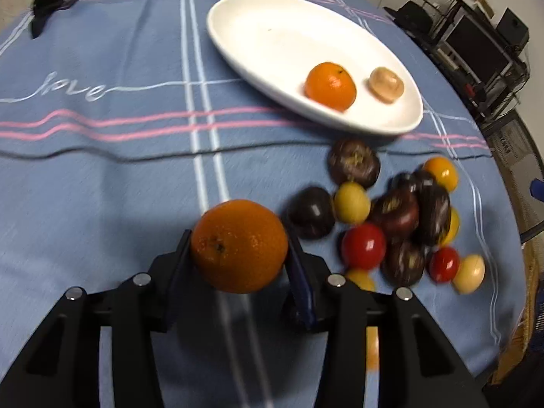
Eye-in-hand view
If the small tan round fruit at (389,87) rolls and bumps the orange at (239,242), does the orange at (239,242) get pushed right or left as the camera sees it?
left
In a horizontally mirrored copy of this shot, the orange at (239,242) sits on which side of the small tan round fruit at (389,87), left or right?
right
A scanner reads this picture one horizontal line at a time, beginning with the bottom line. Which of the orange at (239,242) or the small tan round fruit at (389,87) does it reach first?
the orange
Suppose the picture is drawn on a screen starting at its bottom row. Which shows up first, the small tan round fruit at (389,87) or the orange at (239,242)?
the orange
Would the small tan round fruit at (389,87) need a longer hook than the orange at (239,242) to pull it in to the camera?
yes
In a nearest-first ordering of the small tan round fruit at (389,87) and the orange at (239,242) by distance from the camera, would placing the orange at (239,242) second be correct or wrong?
wrong
